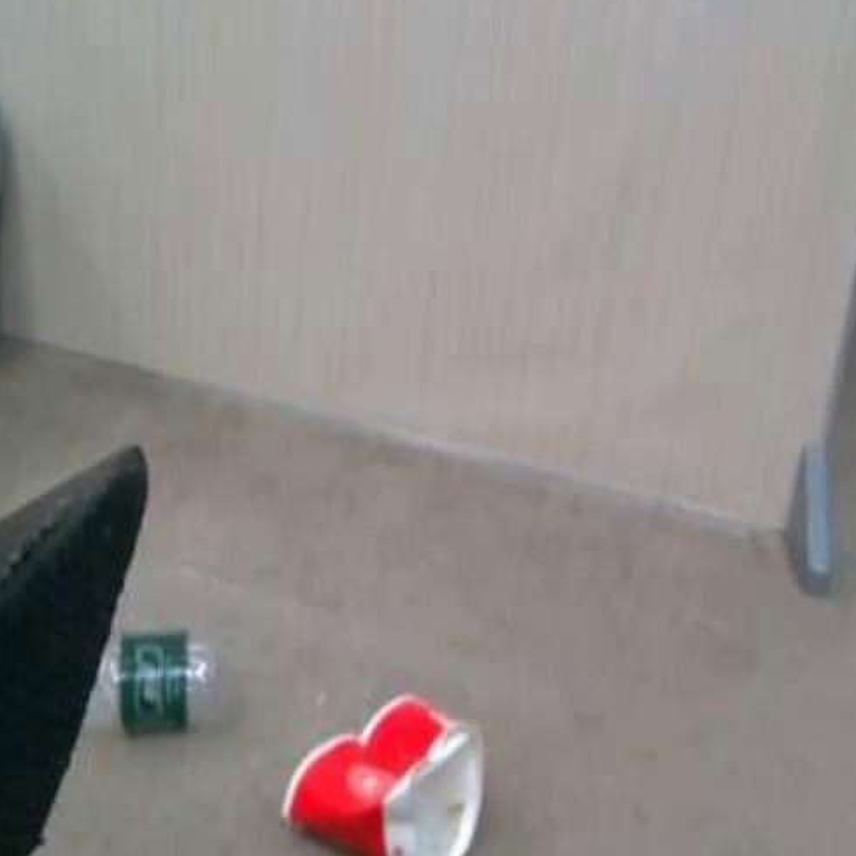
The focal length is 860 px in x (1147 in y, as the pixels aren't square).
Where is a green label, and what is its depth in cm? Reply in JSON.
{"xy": [151, 656], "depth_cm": 70.8}
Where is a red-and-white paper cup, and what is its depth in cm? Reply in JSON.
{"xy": [392, 797], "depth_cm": 62.3}
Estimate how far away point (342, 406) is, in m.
1.34
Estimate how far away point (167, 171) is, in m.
1.27
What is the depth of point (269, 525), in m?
1.03
